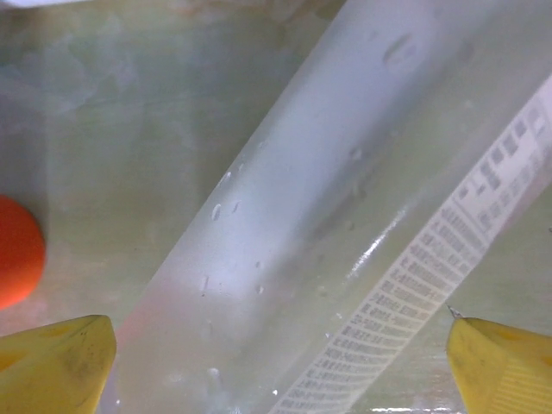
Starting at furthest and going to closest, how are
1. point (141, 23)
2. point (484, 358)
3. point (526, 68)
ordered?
point (141, 23) > point (526, 68) > point (484, 358)

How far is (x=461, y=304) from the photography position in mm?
124

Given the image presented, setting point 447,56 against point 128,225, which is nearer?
point 447,56

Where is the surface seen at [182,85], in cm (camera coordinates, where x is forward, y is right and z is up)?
(13.6, -3.8, 4.9)

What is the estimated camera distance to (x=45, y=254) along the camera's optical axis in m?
0.151

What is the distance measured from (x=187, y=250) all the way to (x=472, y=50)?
12.5cm

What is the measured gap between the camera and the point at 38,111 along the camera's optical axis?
5.76 inches

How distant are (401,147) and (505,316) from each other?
7.4 centimetres

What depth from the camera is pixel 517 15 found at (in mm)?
110

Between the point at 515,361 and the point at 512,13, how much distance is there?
10.9 centimetres

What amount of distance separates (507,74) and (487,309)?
8.2 centimetres

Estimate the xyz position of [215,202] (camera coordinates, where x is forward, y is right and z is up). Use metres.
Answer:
(0.135, -0.024, 0.002)

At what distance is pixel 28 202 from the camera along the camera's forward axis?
0.495 ft

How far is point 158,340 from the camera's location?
5.43 inches

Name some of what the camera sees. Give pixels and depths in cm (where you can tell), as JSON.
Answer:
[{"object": "clear plastic bottle", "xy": [285, 216]}, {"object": "small orange cylinder", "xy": [17, 250], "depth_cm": 13.6}]

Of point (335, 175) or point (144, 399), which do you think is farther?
point (144, 399)

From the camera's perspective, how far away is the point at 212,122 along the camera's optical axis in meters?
0.135

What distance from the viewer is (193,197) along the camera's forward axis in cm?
13.8
